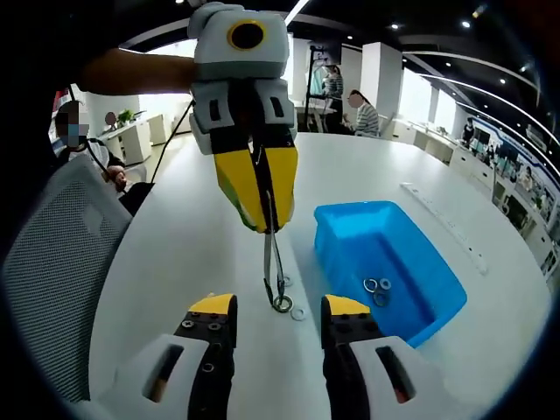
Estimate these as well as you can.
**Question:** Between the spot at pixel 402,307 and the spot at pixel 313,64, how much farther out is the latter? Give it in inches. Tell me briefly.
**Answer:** by 50.1 inches

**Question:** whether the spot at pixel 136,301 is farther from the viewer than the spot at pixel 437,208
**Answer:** no

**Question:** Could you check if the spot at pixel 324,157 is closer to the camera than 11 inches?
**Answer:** no

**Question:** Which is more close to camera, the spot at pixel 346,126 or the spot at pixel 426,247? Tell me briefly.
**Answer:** The spot at pixel 426,247 is closer to the camera.

